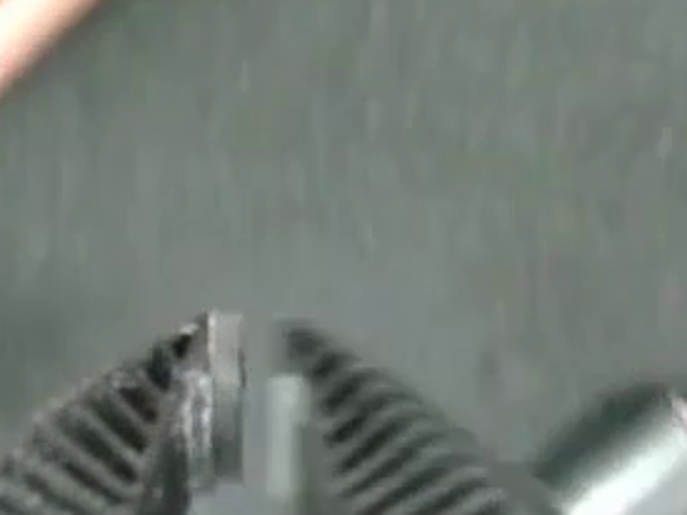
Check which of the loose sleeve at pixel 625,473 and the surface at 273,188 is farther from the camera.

the loose sleeve at pixel 625,473

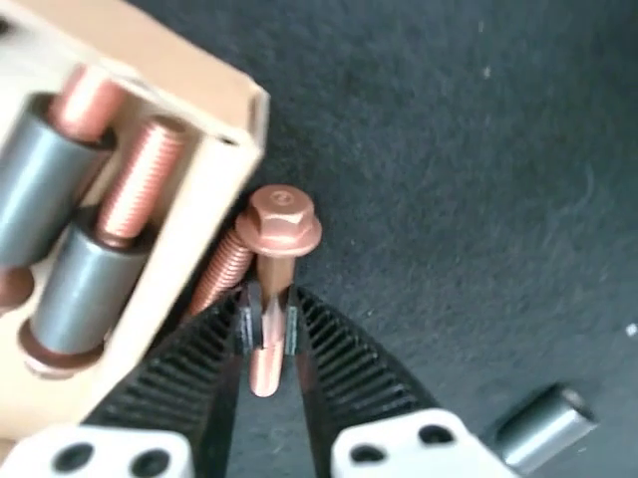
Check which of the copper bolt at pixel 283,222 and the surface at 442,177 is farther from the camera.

the surface at 442,177

